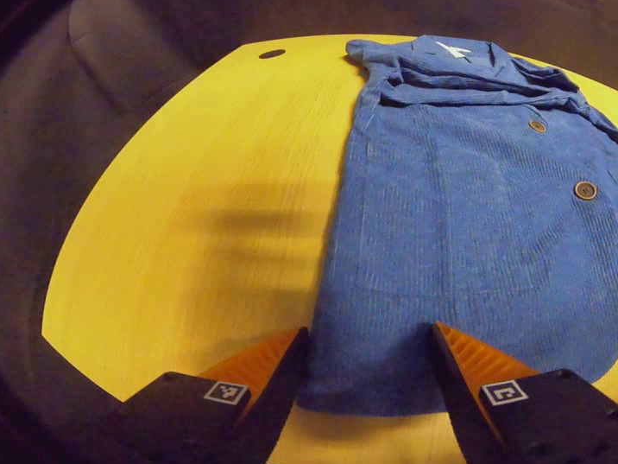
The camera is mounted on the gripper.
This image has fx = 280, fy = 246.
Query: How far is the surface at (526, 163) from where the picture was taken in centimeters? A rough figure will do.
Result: 18
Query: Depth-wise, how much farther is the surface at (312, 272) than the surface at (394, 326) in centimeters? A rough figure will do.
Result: 3
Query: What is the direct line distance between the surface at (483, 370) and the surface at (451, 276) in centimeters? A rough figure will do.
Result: 8
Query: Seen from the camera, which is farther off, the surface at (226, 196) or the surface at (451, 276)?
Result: surface at (226, 196)
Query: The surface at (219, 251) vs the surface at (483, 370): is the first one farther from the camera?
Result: yes
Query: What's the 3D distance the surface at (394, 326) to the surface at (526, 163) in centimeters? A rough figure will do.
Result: 19
